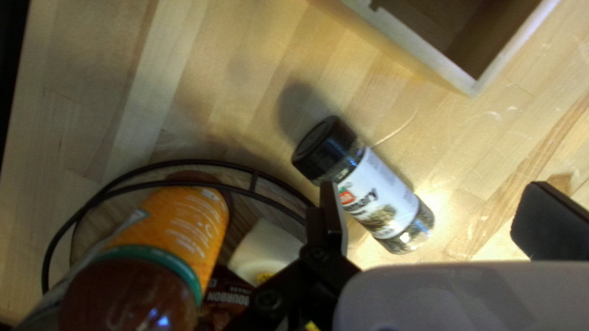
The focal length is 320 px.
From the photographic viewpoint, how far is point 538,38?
0.213 metres

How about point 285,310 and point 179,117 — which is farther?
point 179,117

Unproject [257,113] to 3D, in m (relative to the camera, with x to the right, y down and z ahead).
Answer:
(-0.026, -0.042, 0.234)

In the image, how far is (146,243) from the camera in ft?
0.480

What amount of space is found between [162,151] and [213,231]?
9.6 centimetres

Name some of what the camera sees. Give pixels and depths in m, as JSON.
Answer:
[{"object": "loose spice jar", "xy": [383, 199], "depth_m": 0.212}, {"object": "condiment basket", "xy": [253, 182], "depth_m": 0.219}]

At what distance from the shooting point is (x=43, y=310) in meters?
0.170

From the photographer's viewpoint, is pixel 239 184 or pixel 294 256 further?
pixel 239 184

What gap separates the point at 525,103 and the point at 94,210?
0.324m

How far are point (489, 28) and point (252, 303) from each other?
18.5cm

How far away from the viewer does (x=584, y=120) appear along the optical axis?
9.27 inches

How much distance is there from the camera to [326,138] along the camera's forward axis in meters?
0.200

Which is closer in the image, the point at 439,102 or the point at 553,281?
the point at 553,281

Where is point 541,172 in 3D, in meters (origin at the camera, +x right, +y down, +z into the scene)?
(0.195, 0.001, 0.253)

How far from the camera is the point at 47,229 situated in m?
0.276

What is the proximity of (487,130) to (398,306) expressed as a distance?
0.215m

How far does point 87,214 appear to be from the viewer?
0.240 meters

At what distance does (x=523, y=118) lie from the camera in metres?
0.235
